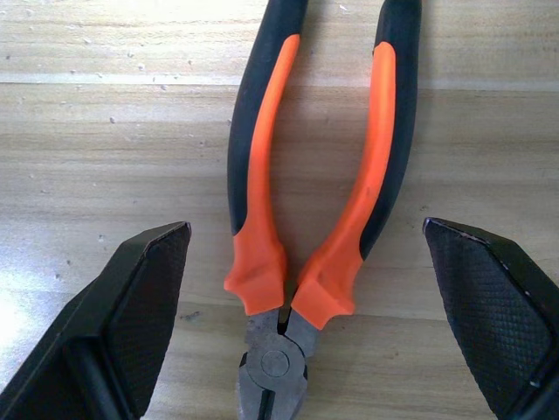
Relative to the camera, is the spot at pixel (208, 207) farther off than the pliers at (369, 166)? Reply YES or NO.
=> YES
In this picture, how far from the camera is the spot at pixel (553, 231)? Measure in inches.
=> 4.6 in or so.
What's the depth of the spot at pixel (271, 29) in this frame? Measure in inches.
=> Its depth is about 4.0 in.
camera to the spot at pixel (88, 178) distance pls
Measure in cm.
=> Depth: 13.2 cm.
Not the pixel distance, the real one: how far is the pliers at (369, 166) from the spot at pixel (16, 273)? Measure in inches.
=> approx 5.7 in
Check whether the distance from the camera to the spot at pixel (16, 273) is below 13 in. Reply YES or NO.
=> YES
